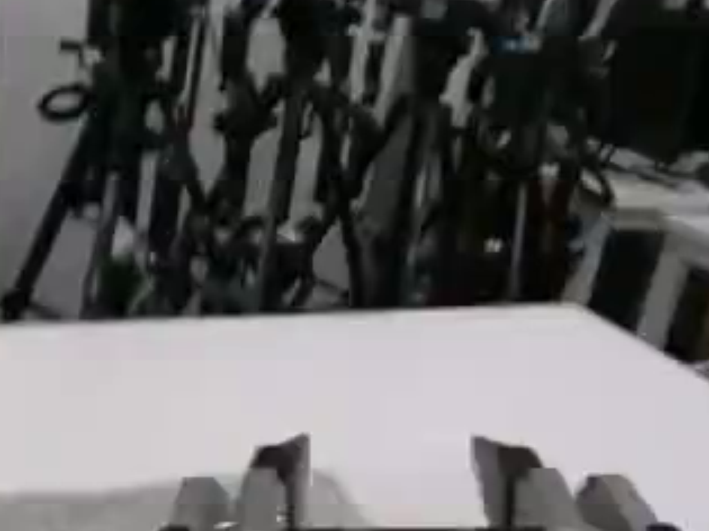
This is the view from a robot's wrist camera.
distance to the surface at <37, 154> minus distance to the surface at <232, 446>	950 millimeters
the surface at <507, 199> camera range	1400 millimeters
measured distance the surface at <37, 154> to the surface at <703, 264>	1195 millimeters
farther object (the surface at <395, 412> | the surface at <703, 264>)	the surface at <703, 264>
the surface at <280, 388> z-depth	461 millimeters
